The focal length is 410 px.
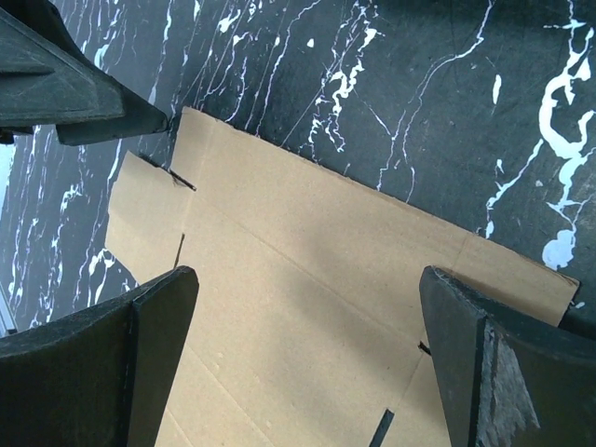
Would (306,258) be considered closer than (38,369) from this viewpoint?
No

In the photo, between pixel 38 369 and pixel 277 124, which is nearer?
pixel 38 369

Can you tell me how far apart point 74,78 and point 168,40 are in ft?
0.411

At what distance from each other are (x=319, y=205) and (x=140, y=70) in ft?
0.768

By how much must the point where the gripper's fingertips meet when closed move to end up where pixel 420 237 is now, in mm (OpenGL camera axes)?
(45, 14, -7)

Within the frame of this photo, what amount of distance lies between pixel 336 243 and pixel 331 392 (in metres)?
0.068

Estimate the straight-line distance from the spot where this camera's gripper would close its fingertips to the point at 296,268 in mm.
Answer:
53

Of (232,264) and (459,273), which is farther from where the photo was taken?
(232,264)

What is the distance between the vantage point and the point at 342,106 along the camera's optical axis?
19.0cm

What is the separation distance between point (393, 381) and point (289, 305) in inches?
2.55

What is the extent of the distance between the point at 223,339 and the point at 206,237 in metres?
0.064

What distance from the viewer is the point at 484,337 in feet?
0.288

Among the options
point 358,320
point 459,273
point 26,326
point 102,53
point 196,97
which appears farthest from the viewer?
point 26,326

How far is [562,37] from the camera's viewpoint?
126mm

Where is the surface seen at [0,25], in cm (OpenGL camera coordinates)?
(-13.9, 9.2, -19.8)

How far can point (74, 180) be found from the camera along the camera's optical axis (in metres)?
0.430

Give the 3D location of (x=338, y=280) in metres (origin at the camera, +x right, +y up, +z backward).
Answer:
(0.019, -0.026, -0.183)

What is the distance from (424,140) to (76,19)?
18.06 inches

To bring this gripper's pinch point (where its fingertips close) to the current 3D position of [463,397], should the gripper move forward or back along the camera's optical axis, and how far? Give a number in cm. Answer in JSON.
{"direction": "back", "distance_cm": 4.8}

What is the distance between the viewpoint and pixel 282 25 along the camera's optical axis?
22.3 centimetres

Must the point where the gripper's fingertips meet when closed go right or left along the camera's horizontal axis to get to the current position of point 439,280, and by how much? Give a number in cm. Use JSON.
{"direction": "right", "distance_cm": 4.1}

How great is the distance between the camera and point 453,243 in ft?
0.481

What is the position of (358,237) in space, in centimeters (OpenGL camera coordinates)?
(2.7, -0.6, -17.7)

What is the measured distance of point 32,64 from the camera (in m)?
0.201

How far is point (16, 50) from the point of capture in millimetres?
200

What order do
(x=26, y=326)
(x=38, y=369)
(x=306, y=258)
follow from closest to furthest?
(x=38, y=369) < (x=306, y=258) < (x=26, y=326)

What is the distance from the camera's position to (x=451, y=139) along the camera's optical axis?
0.151 meters
